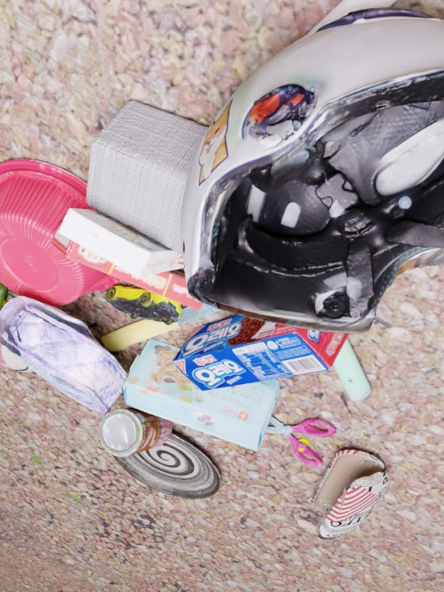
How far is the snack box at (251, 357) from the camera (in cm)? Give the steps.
Opposite edges: (174, 363), (348, 333)
True span ≈ 18.5 cm
Span in pixels = sqrt((348 - 174)^2 + (363 - 333)^2) = 177 px
Focal length ≈ 750 px
Distance = focal length * true span / span in pixels = 750 * 18.5 / 177 = 78.4 cm
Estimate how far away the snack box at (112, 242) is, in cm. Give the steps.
Opposite edges: (65, 215), (182, 268)
True span ≈ 12.2 cm
Span in pixels = sqrt((182 - 65)^2 + (268 - 215)^2) = 128 px
Distance = focal length * true span / span in pixels = 750 * 12.2 / 128 = 71.5 cm
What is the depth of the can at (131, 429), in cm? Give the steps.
Opposite edges: (99, 432), (172, 432)
True span ≈ 9.3 cm
Span in pixels = 172 - 99 = 73 px
Distance = focal length * true span / span in pixels = 750 * 9.3 / 73 = 95.5 cm
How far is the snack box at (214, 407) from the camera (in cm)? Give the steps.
Opposite edges: (129, 369), (271, 417)
True span ≈ 17.9 cm
Span in pixels = sqrt((271 - 129)^2 + (417 - 369)^2) = 150 px
Distance = focal length * true span / span in pixels = 750 * 17.9 / 150 = 89.5 cm
